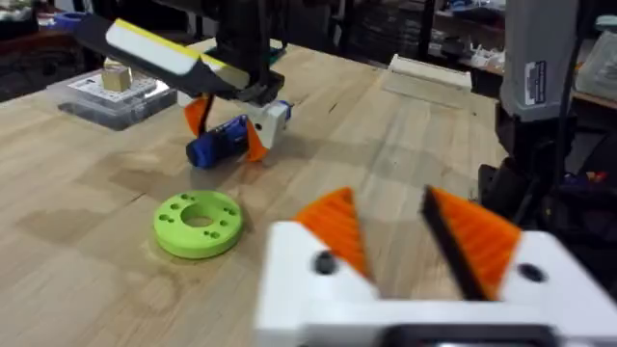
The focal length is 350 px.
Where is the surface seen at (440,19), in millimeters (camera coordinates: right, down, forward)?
(765, -896, 1999)

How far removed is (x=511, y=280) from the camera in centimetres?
10.9

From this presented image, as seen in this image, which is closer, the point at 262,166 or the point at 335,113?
the point at 262,166

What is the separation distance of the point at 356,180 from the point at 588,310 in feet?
1.313

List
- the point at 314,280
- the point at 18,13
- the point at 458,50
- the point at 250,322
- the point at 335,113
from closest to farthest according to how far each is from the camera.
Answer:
the point at 314,280
the point at 250,322
the point at 335,113
the point at 18,13
the point at 458,50

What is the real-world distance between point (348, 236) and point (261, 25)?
0.955 ft

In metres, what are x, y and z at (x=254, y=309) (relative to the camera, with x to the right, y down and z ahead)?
(-0.046, 0.117, 0.310)

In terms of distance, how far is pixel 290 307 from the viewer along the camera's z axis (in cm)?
9.8

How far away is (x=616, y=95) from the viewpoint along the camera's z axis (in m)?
1.592

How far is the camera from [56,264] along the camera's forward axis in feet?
1.045

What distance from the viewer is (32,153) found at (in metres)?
0.441

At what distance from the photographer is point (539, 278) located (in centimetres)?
11.1

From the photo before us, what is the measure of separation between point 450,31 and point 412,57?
34.9cm

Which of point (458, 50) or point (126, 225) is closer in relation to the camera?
point (126, 225)

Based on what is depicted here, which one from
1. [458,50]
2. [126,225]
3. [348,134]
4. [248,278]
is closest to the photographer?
[248,278]

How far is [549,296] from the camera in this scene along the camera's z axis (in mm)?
102

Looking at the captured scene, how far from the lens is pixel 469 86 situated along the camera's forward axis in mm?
766

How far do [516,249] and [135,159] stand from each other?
1.488 ft

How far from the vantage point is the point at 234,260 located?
1.148ft

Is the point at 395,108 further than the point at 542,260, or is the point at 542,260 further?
the point at 395,108

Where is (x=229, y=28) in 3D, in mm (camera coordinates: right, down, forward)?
(-79, -155, 366)

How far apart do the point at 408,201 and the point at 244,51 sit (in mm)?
281

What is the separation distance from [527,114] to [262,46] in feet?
0.978
